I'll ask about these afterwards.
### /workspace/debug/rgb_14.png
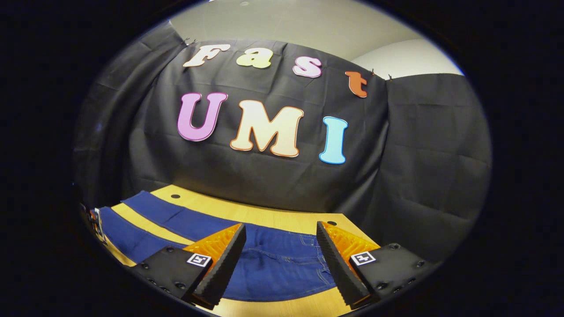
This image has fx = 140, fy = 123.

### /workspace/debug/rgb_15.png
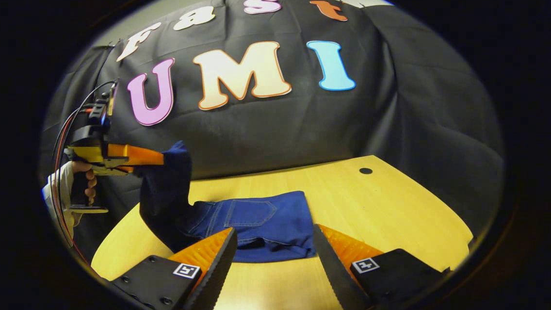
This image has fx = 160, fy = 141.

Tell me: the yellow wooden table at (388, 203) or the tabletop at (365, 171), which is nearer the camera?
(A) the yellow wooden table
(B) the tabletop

A

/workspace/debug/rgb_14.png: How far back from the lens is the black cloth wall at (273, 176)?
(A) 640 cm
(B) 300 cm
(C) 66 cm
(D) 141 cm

C

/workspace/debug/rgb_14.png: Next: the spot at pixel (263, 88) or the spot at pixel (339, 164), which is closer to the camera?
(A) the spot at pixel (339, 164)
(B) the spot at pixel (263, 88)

B

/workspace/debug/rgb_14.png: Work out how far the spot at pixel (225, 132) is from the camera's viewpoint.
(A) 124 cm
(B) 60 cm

B

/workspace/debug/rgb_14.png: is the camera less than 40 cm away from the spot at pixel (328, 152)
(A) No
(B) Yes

A

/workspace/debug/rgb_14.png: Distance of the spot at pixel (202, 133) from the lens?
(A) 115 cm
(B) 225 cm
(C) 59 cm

C

